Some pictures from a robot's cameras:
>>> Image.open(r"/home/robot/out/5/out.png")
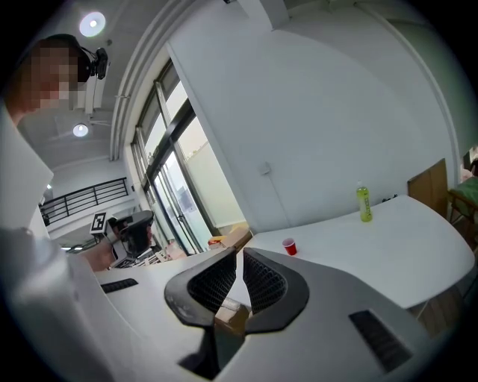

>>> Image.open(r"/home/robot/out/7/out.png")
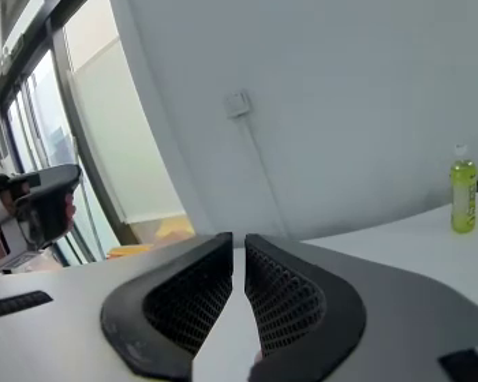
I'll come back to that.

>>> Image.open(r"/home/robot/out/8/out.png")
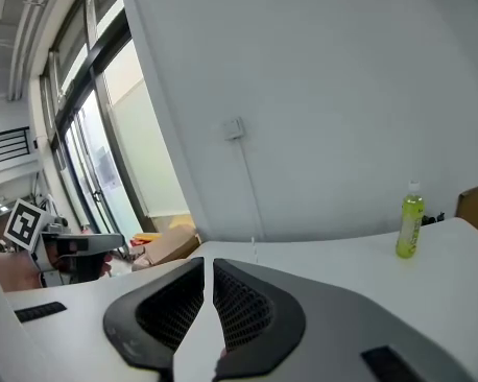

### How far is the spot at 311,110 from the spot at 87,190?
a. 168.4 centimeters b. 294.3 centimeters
b

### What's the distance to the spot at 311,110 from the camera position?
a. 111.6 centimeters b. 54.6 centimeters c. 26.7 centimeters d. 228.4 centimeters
b

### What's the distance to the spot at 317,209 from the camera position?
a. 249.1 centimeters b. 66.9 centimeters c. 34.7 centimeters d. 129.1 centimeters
b

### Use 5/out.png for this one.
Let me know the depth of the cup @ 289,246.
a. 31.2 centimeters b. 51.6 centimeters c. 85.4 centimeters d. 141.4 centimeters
b

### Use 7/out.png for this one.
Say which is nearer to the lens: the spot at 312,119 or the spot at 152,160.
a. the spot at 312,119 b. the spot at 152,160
a

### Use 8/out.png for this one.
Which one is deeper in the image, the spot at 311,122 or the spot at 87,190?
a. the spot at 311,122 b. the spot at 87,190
b

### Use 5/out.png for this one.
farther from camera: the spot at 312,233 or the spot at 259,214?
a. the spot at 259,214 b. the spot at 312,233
a

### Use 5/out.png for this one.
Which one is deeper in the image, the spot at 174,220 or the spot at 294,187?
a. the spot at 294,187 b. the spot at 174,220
b

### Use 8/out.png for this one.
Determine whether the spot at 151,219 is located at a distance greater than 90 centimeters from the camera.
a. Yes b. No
a

